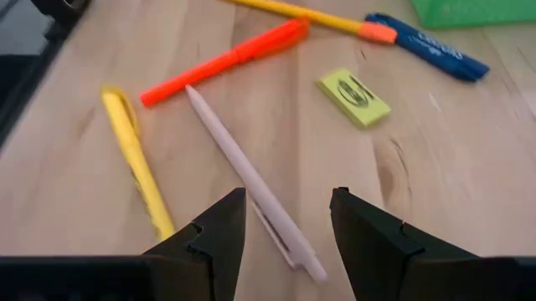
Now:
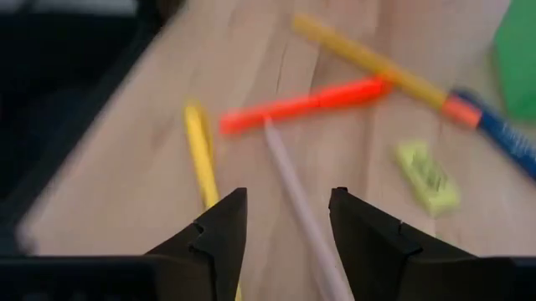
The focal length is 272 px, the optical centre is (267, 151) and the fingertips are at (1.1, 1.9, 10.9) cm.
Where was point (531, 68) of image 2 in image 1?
out of view
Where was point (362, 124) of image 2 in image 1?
[286, 66]
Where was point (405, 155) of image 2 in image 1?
[331, 84]
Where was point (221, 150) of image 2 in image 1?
[146, 123]
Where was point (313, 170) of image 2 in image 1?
[244, 121]
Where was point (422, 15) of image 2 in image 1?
out of view
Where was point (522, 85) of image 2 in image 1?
out of view
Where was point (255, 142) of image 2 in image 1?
[181, 107]
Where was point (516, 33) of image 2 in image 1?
out of view
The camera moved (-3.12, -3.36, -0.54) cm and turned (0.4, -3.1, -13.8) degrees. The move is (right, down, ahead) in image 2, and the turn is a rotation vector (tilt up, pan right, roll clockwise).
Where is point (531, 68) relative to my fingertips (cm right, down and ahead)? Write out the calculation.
Match in image 1: out of view, so can't triangulate
Estimated depth ≈ 17.1 cm
Right of the camera ≈ 16.8 cm
Down from the camera ≈ -5.3 cm
Offset = (right, down, depth) − fingertips = (16.8, -5.3, 17.1) − (1.1, 1.9, 10.9) = (15.7, -7.2, 6.2) cm
Between the fingers? no
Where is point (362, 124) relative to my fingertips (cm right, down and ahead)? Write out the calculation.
Match in image 1: (286, 66)
Lens distortion: small
Corrected for the turn = (286, 66) rotated by (-0.4, 3.1, 13.8) degrees = (320, 76)
Disparity in y = 76 − 124 = -48 px
Pixels from centre = 76 − 151 = -75 px
Depth = (focal length × move down − pixels from centre × move ahead) / disparity = (272 × (-3.36) − (-75) × (-0.54)) / (-48) = (-913.92 − 40.5) / (-48) = -954.42 / (-48) = 19.9 cm
Right of the camera = (x − centre x) × depth / focal length = (362 − 267) × 19.9 / 272 = 7.0 cm
Down from the camera = (y − centre y) × depth / focal length = (124 − 151) × 19.9 / 272 = -2.0 cm
Offset = (right, down, depth) − fingertips = (7.0, -2.0, 19.9) − (1.1, 1.9, 10.9) = (5.9, -3.9, 9.0) cm
Between the fingers? no
